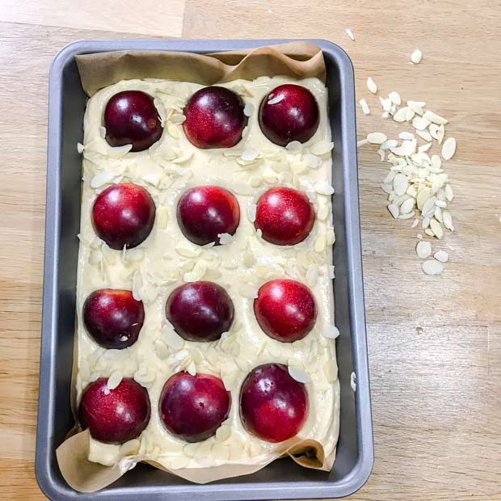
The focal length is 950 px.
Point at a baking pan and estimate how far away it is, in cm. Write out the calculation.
Location: (65, 301)
Edge pixels: (123, 39), (252, 498)
Span in the image = sqrt((252 - 123)**2 + (498 - 39)**2) = 477 px
Physical span ~ 34.0 cm
Depth = focal length * physical span / span in the image = 950 * 34.0 / 477 = 67.7 cm
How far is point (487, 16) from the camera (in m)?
0.798
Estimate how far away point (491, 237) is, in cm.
77.2
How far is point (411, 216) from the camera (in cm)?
77.1
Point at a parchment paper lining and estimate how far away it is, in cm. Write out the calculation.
Location: (202, 74)
Edge pixels: (163, 469), (205, 55)
Span in the image = sqrt((205 - 163)**2 + (469 - 55)**2) = 416 px
Physical span ~ 31.0 cm
Depth = focal length * physical span / span in the image = 950 * 31.0 / 416 = 70.8 cm
